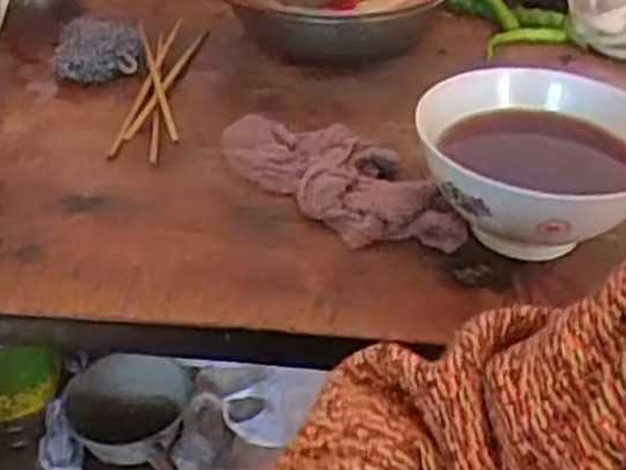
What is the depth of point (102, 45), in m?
0.792
